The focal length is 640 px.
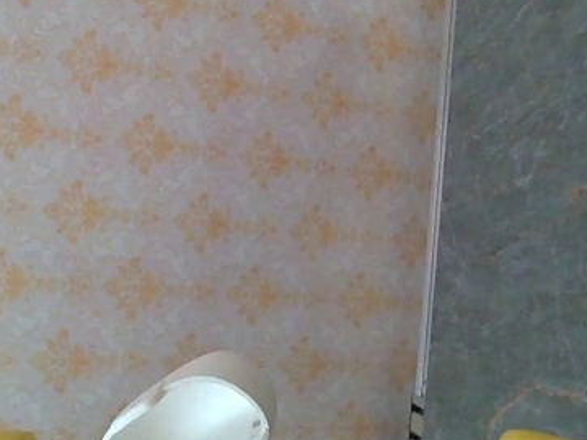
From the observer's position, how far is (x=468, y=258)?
0.594 m

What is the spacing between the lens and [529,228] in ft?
1.722

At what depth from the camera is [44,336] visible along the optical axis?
0.586 metres

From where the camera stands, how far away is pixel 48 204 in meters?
0.586

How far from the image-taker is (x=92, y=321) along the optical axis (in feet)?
1.977

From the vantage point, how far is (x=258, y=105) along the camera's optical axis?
0.662 m

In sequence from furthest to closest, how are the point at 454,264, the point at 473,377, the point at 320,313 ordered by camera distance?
the point at 320,313 → the point at 454,264 → the point at 473,377

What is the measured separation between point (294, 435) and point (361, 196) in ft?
0.883

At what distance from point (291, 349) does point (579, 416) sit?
0.990 ft

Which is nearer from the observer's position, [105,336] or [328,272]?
[105,336]

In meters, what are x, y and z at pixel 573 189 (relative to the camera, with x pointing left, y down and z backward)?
(-0.209, -0.023, -0.485)

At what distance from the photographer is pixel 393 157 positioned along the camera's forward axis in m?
0.723

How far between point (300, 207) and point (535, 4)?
29.4 centimetres

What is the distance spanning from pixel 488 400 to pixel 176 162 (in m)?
0.363

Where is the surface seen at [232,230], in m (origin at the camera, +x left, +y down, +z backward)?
(0.063, 0.011, -0.654)

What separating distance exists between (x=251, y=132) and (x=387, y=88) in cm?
16.8

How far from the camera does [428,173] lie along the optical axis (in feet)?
2.423

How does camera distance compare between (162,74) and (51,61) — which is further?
(162,74)

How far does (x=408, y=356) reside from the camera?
73.3 centimetres

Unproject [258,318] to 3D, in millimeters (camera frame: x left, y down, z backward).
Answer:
(37, 103, -667)

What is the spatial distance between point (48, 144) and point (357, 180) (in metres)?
0.324

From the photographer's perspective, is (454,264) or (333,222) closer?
(454,264)

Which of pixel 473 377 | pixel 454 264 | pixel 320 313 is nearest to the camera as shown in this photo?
pixel 473 377
